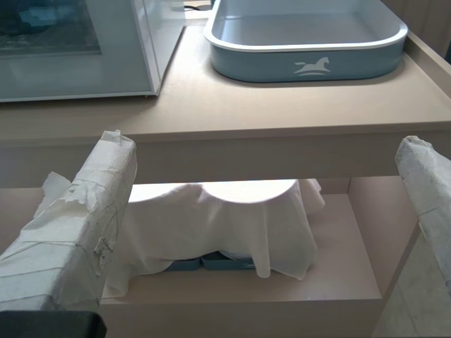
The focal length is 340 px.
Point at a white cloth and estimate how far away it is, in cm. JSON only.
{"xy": [189, 220], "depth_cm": 73.6}
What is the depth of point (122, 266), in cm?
80.3
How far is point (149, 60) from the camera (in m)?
0.477
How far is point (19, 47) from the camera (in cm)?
46.2
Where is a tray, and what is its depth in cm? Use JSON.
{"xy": [308, 35], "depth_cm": 69.1}
